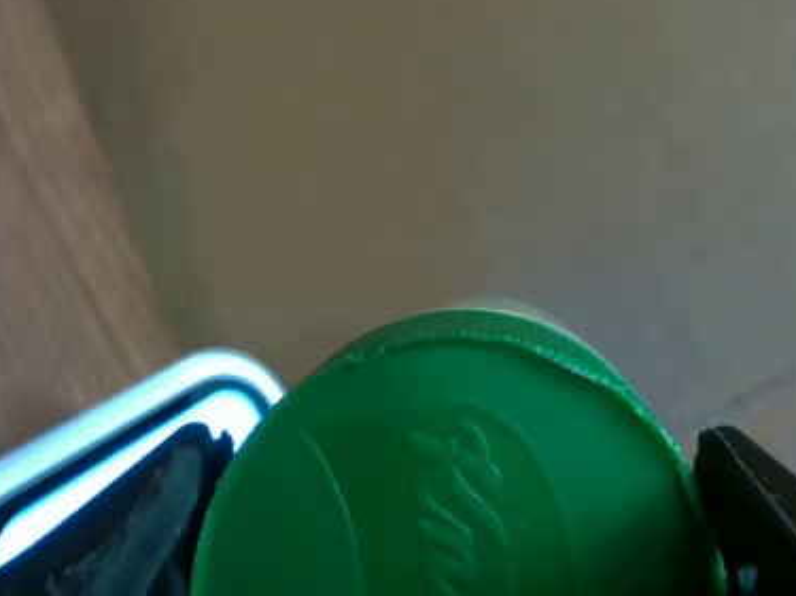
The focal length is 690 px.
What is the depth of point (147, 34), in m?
0.346
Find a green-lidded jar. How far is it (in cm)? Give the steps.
Location: (465, 467)
Endpoints: (240, 452), (680, 452)
Size in the image = 680 - 240 = 440 px
Actual size: about 5.1 cm
Distance = focal length * actual size / size in the image = 690 * 5.1 / 440 = 8.0 cm
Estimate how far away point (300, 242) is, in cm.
30.4
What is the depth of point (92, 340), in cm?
27.4
